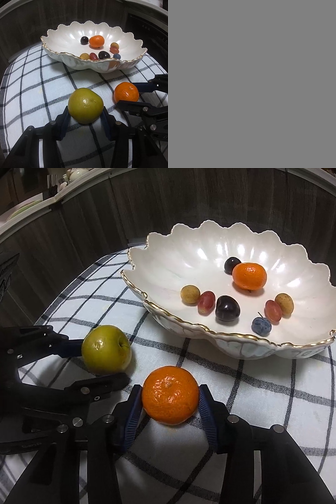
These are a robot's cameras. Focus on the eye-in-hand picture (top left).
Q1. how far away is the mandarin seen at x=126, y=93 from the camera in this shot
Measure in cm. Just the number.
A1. 10.8

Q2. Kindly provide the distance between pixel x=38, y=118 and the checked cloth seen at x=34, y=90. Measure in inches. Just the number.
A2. 2.4

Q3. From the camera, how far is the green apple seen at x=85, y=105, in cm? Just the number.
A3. 8.9

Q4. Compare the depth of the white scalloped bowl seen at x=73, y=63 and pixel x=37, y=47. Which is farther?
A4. pixel x=37, y=47

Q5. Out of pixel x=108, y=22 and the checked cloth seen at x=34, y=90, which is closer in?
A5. checked cloth seen at x=34, y=90

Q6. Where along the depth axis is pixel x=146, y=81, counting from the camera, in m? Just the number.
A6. 0.160

